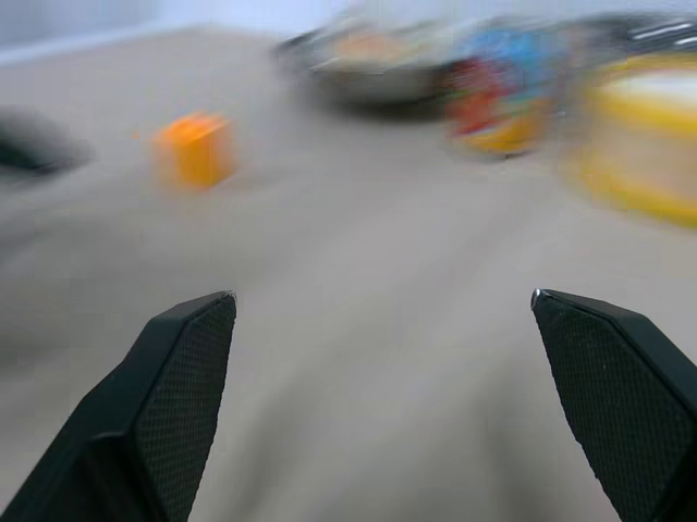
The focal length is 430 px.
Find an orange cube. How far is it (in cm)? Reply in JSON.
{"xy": [195, 151], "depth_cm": 27.7}
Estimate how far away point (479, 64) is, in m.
0.30
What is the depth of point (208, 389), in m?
0.08
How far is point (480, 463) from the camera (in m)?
0.12
